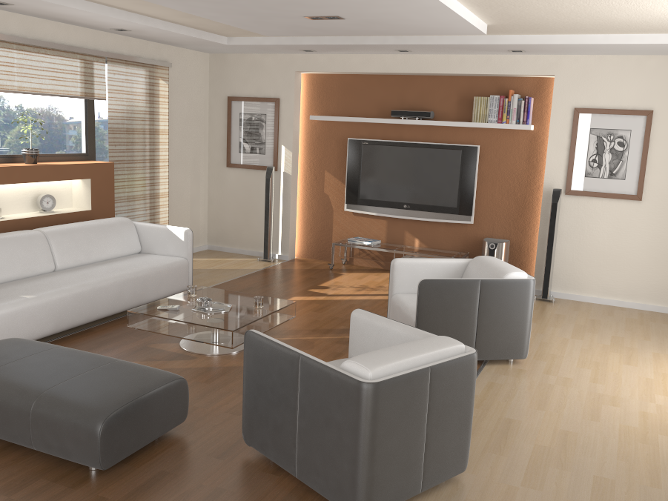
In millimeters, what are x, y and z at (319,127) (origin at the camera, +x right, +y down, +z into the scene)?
(-182, -1515, 8124)

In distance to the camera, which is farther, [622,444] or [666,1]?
[666,1]

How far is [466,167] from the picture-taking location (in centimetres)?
734

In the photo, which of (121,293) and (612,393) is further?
(121,293)

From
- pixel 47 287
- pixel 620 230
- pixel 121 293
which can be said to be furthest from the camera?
pixel 620 230

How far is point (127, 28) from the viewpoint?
21.0ft

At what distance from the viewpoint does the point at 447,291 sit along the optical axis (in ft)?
15.2

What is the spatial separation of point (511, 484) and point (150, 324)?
2.85 metres

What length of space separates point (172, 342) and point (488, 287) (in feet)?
7.87

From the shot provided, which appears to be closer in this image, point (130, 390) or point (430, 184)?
point (130, 390)

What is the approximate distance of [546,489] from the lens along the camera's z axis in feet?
10.4

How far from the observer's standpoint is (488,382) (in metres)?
4.50

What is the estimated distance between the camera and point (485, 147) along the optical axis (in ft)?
24.0

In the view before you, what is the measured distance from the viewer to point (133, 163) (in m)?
7.30

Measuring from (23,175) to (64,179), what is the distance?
0.46 metres

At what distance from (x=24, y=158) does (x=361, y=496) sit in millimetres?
4848

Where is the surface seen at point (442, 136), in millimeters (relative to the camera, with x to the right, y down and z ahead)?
(1248, -1302, 7493)

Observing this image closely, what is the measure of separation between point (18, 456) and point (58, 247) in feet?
8.79

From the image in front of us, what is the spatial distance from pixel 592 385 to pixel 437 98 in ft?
13.2

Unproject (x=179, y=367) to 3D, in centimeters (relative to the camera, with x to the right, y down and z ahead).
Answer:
(-106, 80, 453)

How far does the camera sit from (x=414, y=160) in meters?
7.58

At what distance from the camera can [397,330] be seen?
3.48 metres

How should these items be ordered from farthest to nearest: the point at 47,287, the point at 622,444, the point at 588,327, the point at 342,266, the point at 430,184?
the point at 342,266
the point at 430,184
the point at 588,327
the point at 47,287
the point at 622,444
